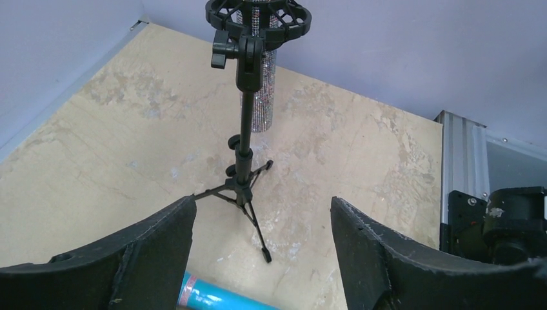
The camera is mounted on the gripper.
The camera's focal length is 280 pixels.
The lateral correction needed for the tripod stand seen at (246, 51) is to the left.
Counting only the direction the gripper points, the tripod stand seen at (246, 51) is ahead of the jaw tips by 0.102 meters.
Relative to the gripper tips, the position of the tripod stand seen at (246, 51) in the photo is higher.
